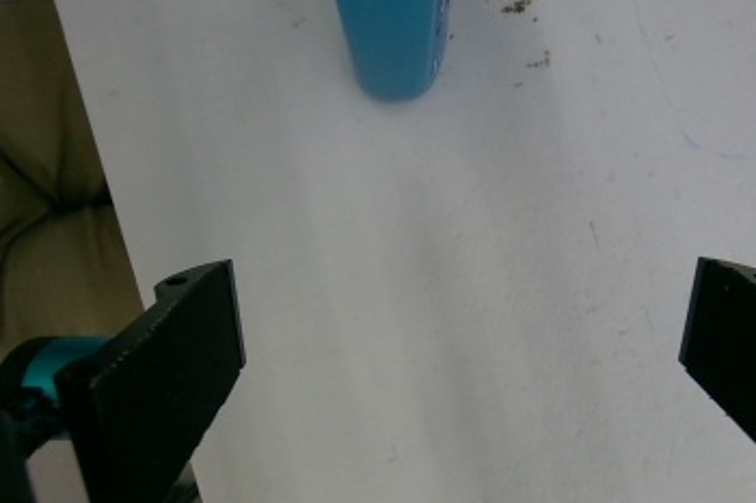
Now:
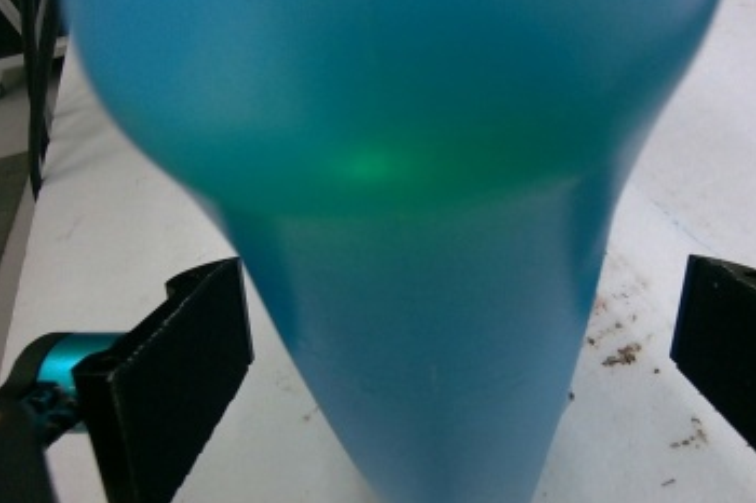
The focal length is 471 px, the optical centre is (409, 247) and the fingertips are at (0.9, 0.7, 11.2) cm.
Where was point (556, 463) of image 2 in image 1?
[454, 67]
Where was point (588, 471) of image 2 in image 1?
[474, 74]
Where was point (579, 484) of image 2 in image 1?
[467, 80]
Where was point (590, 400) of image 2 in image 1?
[487, 33]
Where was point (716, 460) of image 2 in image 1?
[549, 76]
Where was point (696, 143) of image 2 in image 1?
out of view
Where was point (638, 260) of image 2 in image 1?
out of view
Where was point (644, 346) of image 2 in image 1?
[533, 2]
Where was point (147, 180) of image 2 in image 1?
out of view
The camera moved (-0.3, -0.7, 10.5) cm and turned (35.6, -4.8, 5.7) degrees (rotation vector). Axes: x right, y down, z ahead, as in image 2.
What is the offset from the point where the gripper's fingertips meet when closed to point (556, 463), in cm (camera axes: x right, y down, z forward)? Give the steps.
Match in image 1: (454, 67)
Lens distortion: small
Without the rotation = (454, 67) rotated by (-35.6, 4.8, -5.7) degrees = (490, 364)
Shift in y = 364 − 463 = -99 px
Pixels from centre = 364 − 247 = 117 px
Depth = (focal length × move down − pixels from centre × move ahead) ÷ shift = (471 × (-0.7) − 117 × 10.5) ÷ (-99) = (-329.7 − 1228.5) ÷ (-99) = -1558.2 ÷ (-99) = 15.7 cm
Right of the camera = (x − centre x) × depth ÷ focal length = (556 − 409) × 15.7 ÷ 471 = 4.9 cm
Down from the camera = (y − centre y) × depth ÷ focal length = (463 − 247) × 15.7 ÷ 471 = 7.2 cm
Offset = (right, down, depth) − fingertips = (4.9, 7.2, 15.7) − (0.9, 0.7, 11.2) = (4.0, 6.5, 4.5) cm
Between the fingers? no
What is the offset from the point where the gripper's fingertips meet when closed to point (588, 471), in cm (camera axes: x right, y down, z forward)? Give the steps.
Match in image 1: (474, 74)
Lens distortion: small
Without the rotation = (474, 74) rotated by (-35.6, 4.8, -5.7) degrees = (511, 369)
Shift in y = 369 − 471 = -102 px
Pixels from centre = 369 − 247 = 122 px
Depth = (focal length × move down − pixels from centre × move ahead) ÷ shift = (471 × (-0.7) − 122 × 10.5) ÷ (-102) = (-329.7 − 1281) ÷ (-102) = -1610.7 ÷ (-102) = 15.8 cm
Right of the camera = (x − centre x) × depth ÷ focal length = (588 − 409) × 15.8 ÷ 471 = 6.0 cm
Down from the camera = (y − centre y) × depth ÷ focal length = (471 − 247) × 15.8 ÷ 471 = 7.5 cm
Offset = (right, down, depth) − fingertips = (6.0, 7.5, 15.8) − (0.9, 0.7, 11.2) = (5.1, 6.8, 4.6) cm
Between the fingers? no
